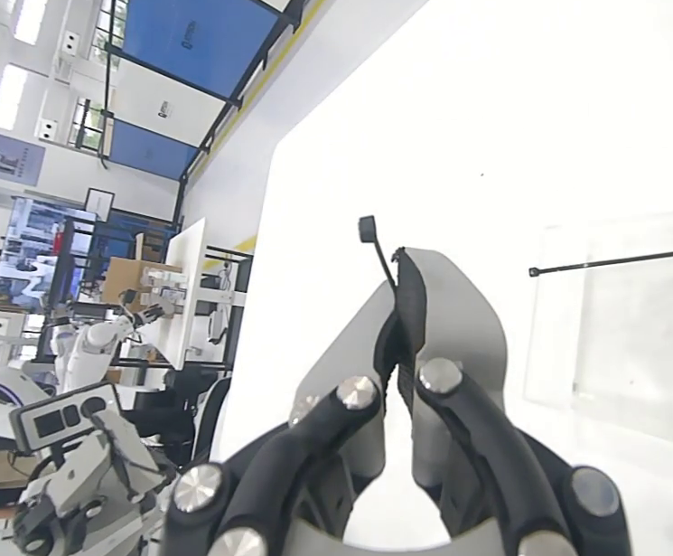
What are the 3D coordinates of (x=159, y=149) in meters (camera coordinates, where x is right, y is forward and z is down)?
(-1.819, 4.890, -1.391)

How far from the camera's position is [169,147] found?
4.844 m

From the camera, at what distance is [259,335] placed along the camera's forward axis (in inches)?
28.06

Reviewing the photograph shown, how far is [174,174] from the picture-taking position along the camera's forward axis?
17.191 ft

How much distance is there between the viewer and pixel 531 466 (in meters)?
0.064

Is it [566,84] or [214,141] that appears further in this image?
[214,141]

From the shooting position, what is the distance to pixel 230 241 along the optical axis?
11.963ft

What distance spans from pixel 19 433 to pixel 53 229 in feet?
17.197

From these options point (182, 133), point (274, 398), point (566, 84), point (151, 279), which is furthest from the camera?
point (182, 133)

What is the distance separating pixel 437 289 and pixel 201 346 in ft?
10.366

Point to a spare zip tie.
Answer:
(644, 258)

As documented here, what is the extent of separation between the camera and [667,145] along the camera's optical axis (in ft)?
0.590

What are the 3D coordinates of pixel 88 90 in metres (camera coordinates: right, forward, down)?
(-2.655, 5.243, -2.097)

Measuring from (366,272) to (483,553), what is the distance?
391mm

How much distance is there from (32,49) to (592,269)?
250.65 inches

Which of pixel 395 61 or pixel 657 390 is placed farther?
pixel 395 61

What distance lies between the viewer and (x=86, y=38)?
5086 millimetres

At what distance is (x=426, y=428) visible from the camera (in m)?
0.084
